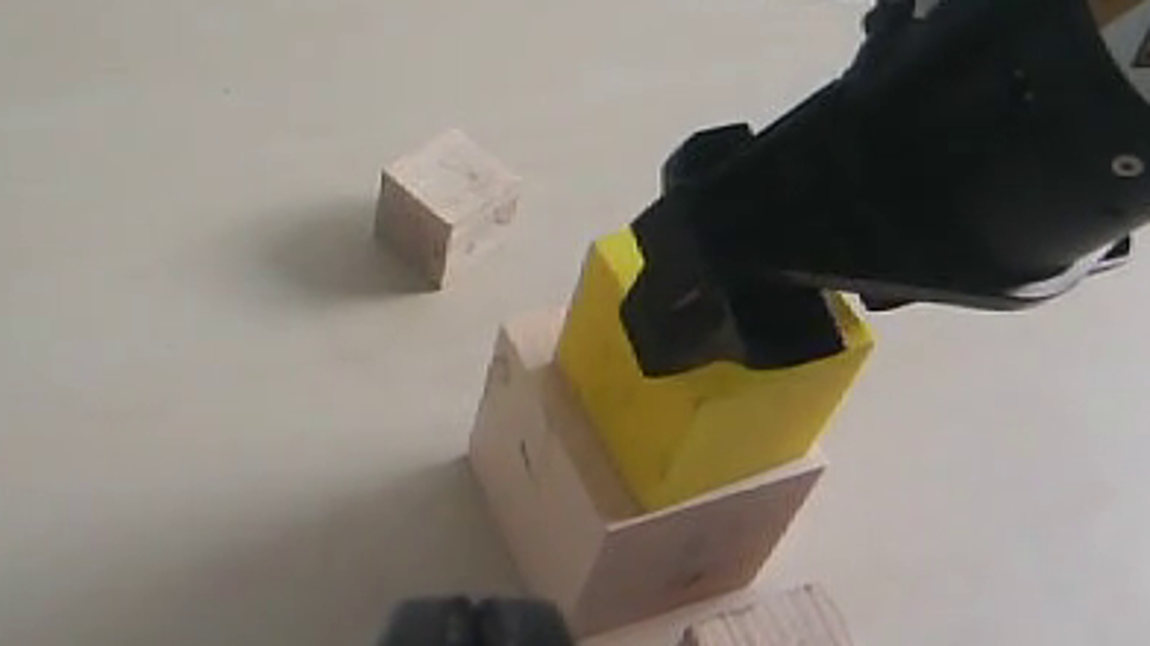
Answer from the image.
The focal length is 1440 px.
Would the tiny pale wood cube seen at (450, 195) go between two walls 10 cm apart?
yes
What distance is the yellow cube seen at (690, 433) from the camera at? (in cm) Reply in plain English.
Its depth is about 39.6 cm.
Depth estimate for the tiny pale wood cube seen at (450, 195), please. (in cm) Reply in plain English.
Depth: 55.2 cm.
